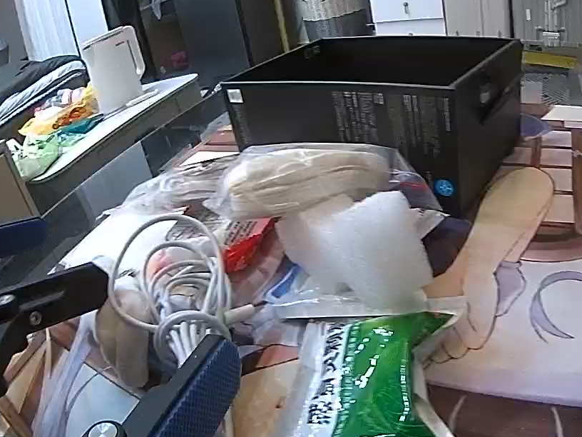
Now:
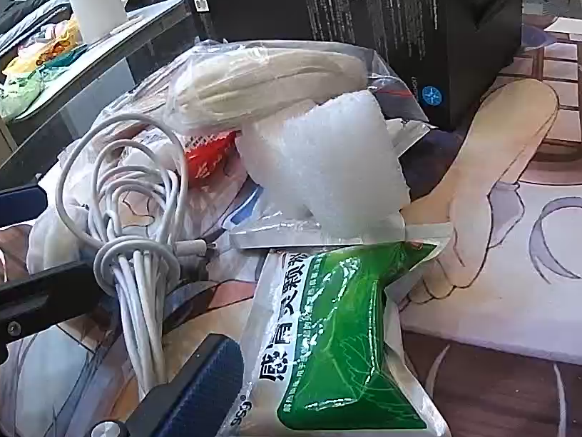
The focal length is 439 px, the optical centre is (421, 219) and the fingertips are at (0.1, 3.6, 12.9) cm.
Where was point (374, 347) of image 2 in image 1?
[407, 395]
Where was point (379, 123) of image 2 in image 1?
[408, 217]
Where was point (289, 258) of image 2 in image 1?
[328, 326]
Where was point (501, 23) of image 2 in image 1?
[502, 117]
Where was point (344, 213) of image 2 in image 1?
[382, 290]
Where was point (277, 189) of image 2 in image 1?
[318, 269]
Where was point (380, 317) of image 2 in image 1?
[410, 372]
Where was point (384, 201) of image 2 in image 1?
[412, 279]
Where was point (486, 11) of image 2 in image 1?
[490, 109]
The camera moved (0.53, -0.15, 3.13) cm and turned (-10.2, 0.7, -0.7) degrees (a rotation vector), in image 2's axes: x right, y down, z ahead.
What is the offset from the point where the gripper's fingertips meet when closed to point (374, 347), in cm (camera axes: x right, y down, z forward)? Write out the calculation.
In image 1: (407, 395)
Lens distortion: too large to triangulate
Estimated depth ~ 10.8 cm
Right of the camera ~ -1.2 cm
Down from the camera ~ 3.3 cm
Offset = (right, down, depth) - fingertips = (-1.2, 3.3, 10.8) - (0.1, 3.6, 12.9) = (-1.3, -0.3, -2.1) cm
Between the fingers? yes
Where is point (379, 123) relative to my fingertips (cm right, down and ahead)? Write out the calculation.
In image 1: (408, 217)
Lens distortion: small
Without the rotation = (408, 217) rotated by (10.2, -0.7, 0.7) degrees = (403, 138)
Parallax in x = 403 - 379 = 24 px
Pixels from centre = 403 - 421 = -18 px
Depth = (focal length * move right - pixels from centre * move ahead) / parallax = (439 * 0.53 - (-18) * 3.13) / 24 = (232.67 - (-56.34)) / 24 = 289.01 / 24 = 12.0 cm
Right of the camera = (x - centre x) * depth / focal length = (379 - 421) * 12.0 / 439 = -1.1 cm
Down from the camera = (y - centre y) * depth / focal length = (123 - 219) * 12.0 / 439 = -2.6 cm
Offset = (right, down, depth) - fingertips = (-1.1, -2.6, 12.0) - (0.1, 3.6, 12.9) = (-1.2, -6.2, -0.9) cm
Between the fingers? no
